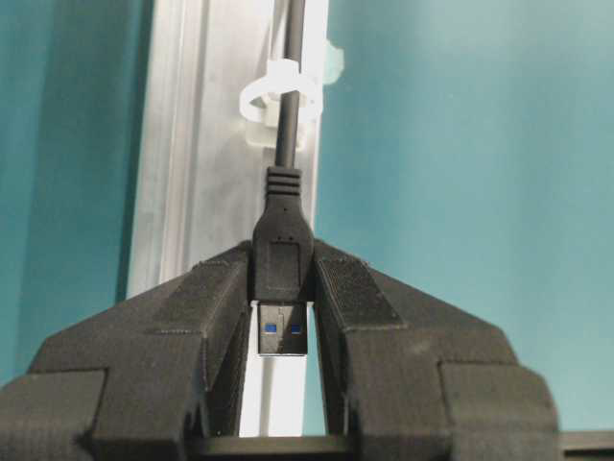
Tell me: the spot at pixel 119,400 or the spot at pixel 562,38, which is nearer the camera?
The spot at pixel 119,400.

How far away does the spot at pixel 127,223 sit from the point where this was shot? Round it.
22 cm.

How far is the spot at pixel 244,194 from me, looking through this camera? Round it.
20 cm.

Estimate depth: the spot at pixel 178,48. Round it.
21 cm.

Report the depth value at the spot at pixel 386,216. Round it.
23 cm.

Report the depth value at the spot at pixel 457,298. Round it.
23 cm.

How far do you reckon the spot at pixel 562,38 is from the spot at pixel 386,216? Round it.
10 cm.

